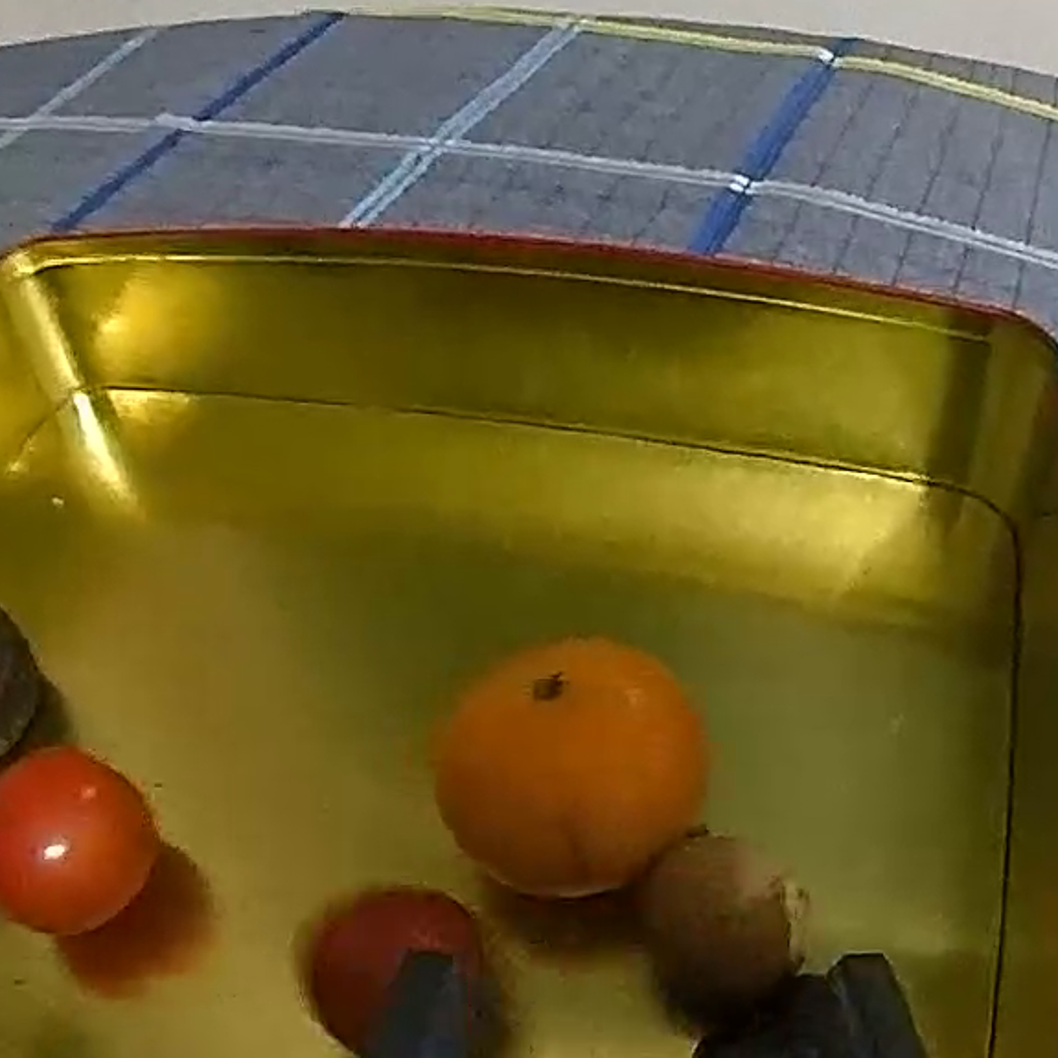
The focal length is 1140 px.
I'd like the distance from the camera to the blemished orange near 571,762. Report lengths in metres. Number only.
0.160

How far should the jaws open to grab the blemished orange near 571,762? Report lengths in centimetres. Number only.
4.0

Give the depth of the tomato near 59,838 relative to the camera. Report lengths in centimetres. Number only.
16.1

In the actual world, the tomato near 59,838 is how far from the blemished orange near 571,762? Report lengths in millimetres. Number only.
82

